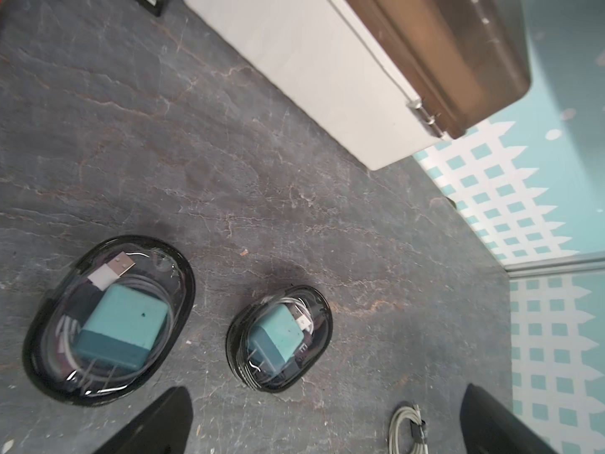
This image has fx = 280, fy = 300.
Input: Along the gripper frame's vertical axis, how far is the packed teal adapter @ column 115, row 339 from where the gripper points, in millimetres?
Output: Move the gripper 46 millimetres down.
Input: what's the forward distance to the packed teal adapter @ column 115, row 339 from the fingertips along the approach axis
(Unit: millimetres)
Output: About 74 millimetres.
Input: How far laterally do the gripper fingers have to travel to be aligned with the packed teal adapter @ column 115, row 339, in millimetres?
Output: Probably 133 millimetres left.
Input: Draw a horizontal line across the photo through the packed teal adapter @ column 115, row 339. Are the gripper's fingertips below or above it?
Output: In the photo, the gripper's fingertips are below the packed teal adapter @ column 115, row 339.
